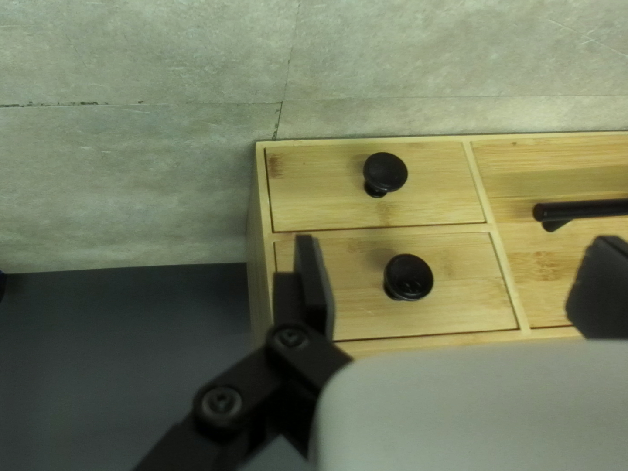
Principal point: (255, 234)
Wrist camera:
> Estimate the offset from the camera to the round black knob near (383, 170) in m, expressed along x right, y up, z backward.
(0.086, 0.044, -0.316)
